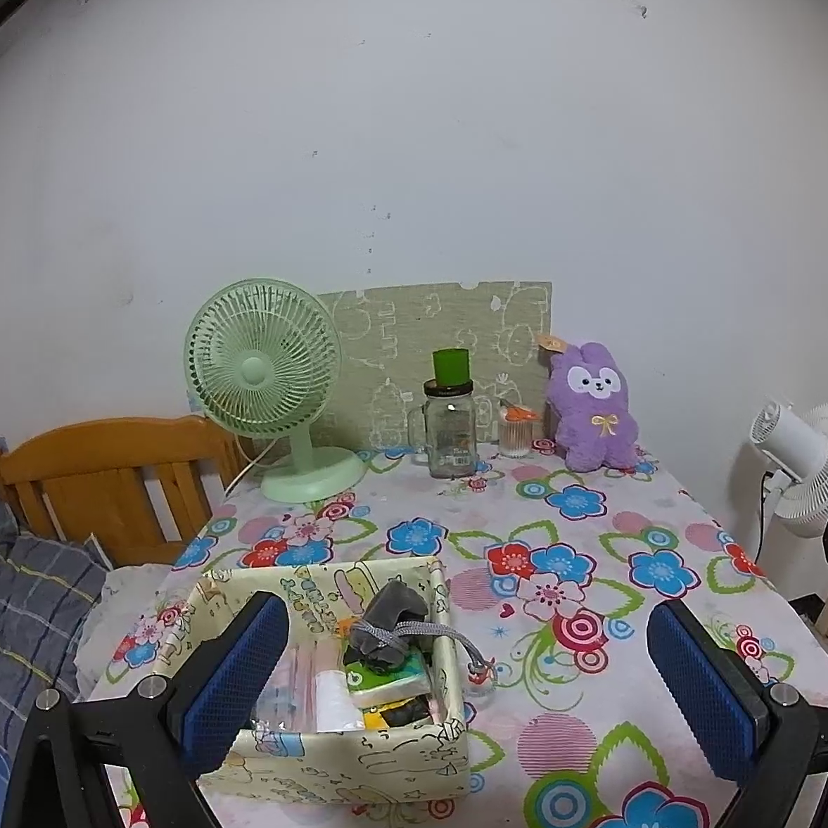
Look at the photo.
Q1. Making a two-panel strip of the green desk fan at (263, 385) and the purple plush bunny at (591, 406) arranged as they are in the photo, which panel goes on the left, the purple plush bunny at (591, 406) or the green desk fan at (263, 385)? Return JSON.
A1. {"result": "the green desk fan"}

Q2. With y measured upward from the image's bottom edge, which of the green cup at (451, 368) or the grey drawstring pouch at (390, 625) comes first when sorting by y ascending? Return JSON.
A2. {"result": "the grey drawstring pouch"}

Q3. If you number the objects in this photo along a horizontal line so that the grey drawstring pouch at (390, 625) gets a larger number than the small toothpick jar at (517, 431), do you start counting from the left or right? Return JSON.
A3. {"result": "right"}

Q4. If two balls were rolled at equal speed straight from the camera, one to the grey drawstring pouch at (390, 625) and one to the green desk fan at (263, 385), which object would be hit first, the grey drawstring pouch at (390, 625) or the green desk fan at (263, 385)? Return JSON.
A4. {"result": "the grey drawstring pouch"}

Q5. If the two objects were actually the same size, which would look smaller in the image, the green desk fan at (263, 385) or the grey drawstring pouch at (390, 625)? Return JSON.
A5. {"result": "the green desk fan"}

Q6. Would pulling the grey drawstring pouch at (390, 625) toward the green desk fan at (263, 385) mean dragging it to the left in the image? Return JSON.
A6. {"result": "yes"}

